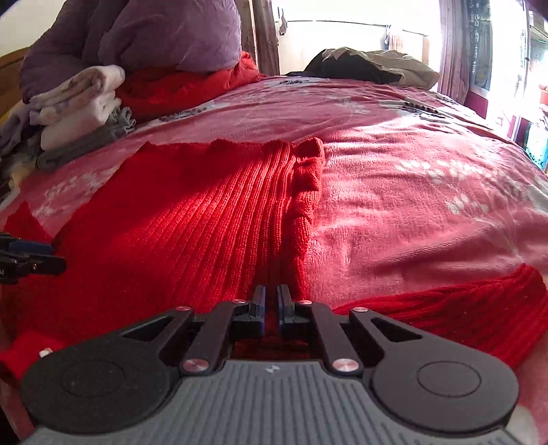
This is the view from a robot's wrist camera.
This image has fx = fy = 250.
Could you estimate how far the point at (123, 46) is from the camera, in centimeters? The point at (123, 46) sits about 49.9 cm away.
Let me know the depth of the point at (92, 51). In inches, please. 21.7 in or so.
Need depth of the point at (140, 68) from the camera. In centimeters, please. That's 52.4 cm.
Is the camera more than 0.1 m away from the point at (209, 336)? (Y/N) N
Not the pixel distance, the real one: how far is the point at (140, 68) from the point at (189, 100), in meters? They're about 0.180 m apart.
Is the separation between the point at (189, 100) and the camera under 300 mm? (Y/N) N
